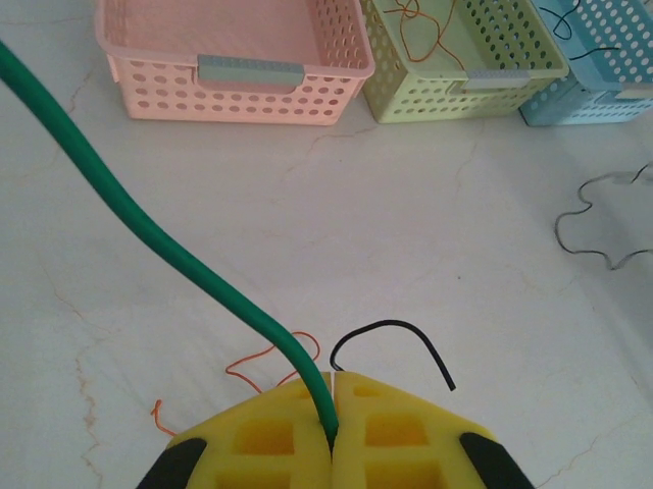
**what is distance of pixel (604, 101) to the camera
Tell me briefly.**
It's roughly 0.466 m from the lens.

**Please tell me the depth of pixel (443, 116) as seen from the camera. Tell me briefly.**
0.441 m or so.

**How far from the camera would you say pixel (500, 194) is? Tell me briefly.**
About 0.436 m.

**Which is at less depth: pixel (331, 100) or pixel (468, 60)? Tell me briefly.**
Pixel (331, 100) sits closer.

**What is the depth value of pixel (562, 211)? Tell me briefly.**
0.455 m, roughly.

